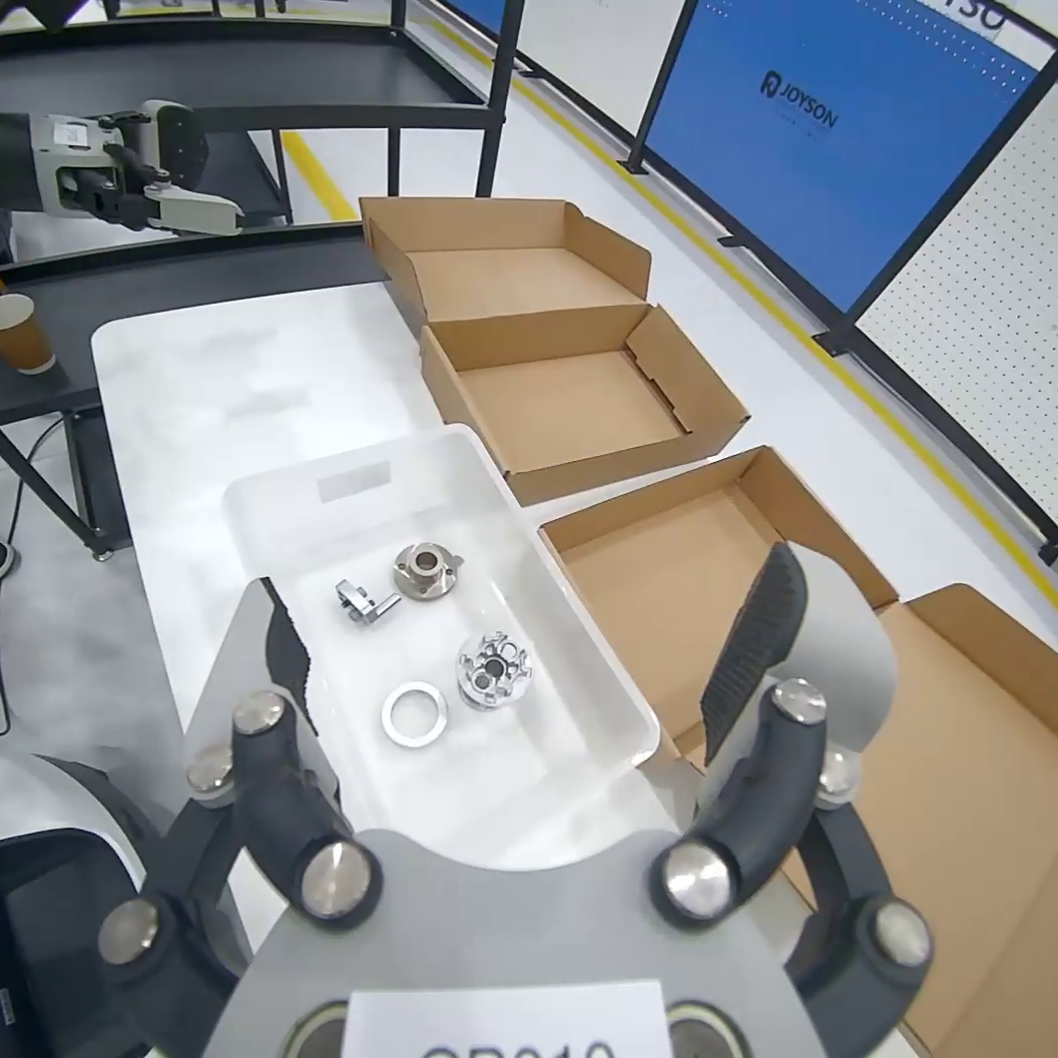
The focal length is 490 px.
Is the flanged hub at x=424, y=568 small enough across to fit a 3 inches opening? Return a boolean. true
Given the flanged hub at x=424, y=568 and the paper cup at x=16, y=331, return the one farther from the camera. the paper cup
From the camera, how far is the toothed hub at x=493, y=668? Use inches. roughly 15.2 inches
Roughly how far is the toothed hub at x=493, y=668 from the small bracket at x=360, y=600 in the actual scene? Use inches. roughly 4.7 inches
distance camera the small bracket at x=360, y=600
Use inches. roughly 15.2 inches
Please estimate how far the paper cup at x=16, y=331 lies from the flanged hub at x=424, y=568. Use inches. roughly 28.0 inches
